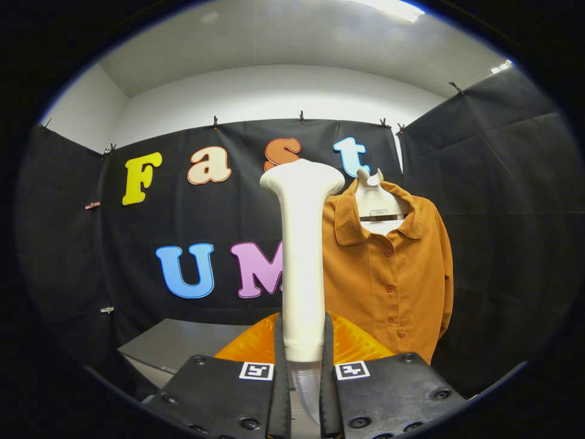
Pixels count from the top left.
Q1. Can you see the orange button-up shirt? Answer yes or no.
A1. Yes.

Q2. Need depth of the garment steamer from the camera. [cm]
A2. I can't find the garment steamer in this picture.

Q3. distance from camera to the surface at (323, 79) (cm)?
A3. Somewhere near 114.0 centimetres.

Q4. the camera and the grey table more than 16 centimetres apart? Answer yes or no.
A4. Yes.

